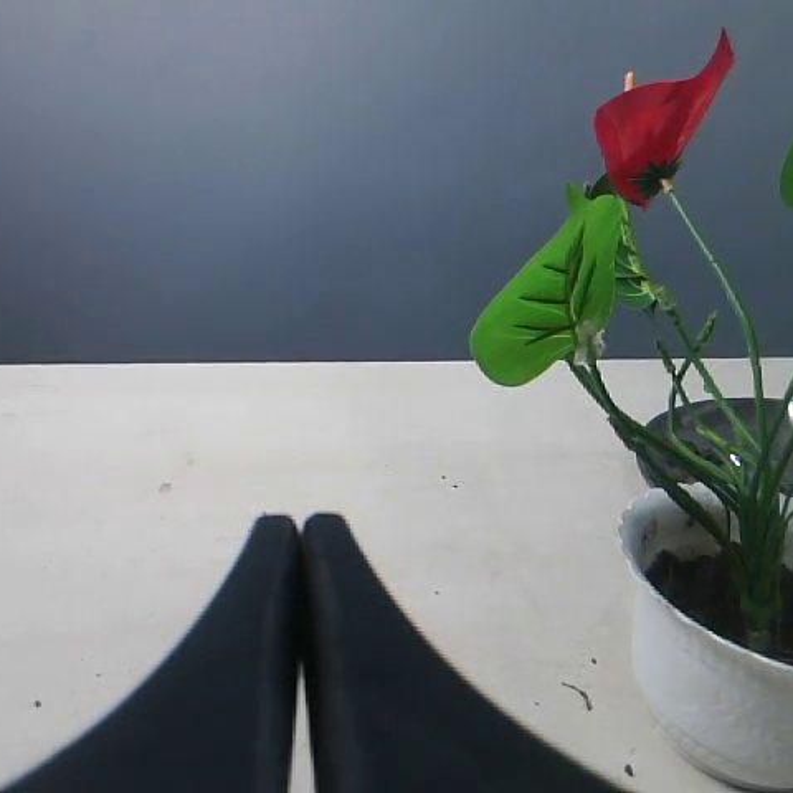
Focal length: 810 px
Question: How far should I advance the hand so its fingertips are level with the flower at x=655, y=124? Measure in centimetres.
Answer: 26.9 cm.

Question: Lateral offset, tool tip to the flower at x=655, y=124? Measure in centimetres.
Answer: My estimate is 15.7 cm right.

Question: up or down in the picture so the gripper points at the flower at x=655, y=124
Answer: Up in the wrist-cam view.

